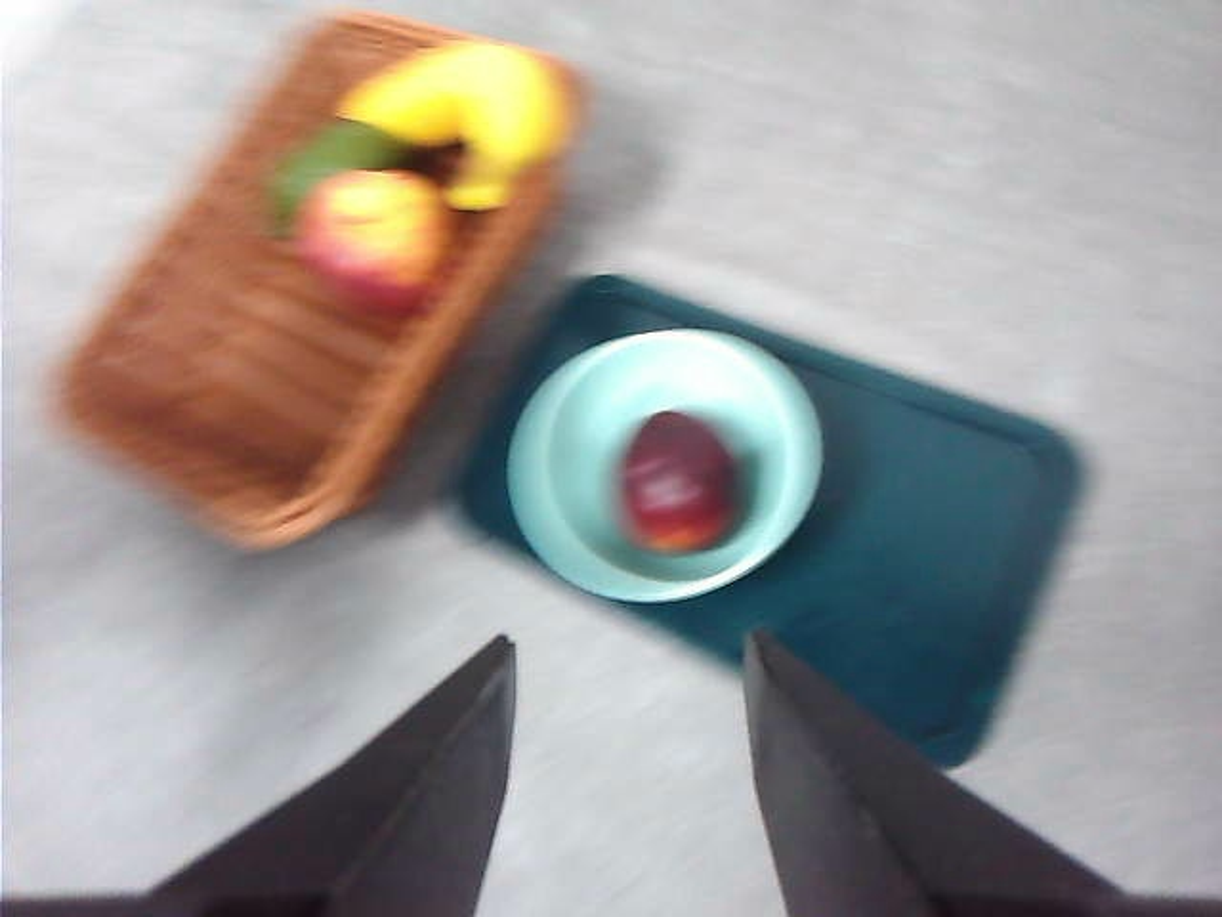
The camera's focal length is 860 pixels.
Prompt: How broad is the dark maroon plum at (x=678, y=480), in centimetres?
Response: It measures about 4.8 cm.

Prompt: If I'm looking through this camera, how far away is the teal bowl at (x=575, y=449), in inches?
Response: Maybe 15.4 in.

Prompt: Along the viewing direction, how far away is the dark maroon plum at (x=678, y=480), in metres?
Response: It's about 0.351 m away.

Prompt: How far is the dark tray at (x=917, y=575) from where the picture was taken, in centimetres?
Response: I'd estimate 37.3 cm.

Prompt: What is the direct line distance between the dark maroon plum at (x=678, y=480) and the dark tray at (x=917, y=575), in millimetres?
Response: They're about 115 mm apart.

